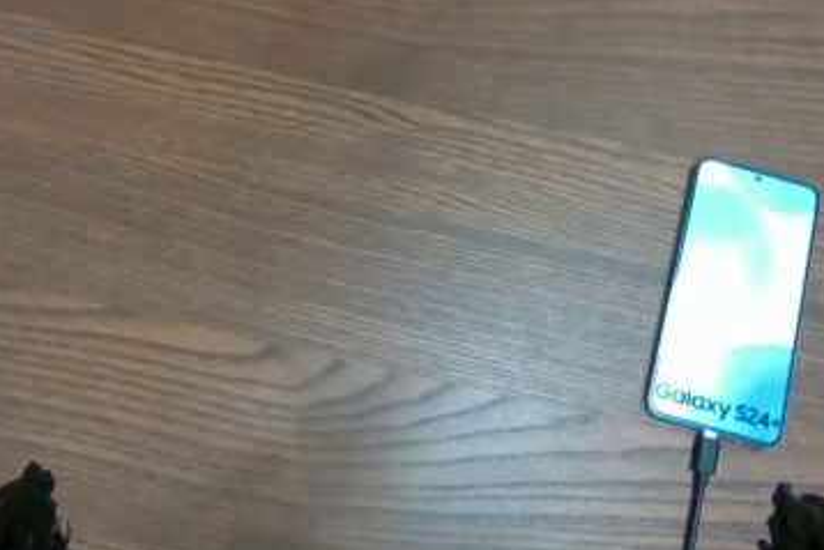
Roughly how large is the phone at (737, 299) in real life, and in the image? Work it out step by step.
True span ≈ 15.5 cm
Edge pixels: (712, 428), (763, 173)
Span in pixels = √((763 - 712)² + (428 - 173)²) = 260 px
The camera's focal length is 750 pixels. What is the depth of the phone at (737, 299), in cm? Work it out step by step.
Depth = focal length · true span / span in pixels = 750 · 15.5 / 260 = 44.7 cm
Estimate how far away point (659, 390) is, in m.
0.41
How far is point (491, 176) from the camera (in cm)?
44.9
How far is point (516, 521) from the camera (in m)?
0.40
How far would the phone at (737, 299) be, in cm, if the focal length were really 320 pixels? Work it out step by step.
Depth = focal length · true span / span in pixels = 320 · 15.5 / 260 = 19.1 cm
